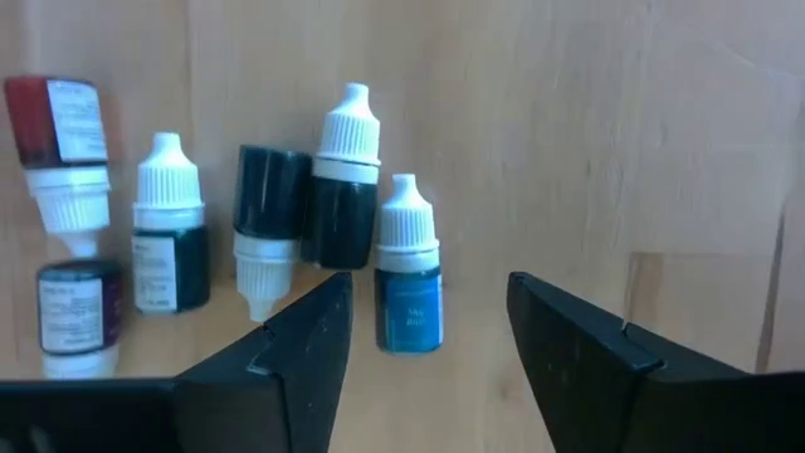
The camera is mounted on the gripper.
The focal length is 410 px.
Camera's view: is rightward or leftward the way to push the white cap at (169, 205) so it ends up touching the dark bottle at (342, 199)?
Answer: rightward
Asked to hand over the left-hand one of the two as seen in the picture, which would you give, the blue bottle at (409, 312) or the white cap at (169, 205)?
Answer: the white cap
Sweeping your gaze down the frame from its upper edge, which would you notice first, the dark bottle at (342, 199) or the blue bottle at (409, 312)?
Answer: the dark bottle
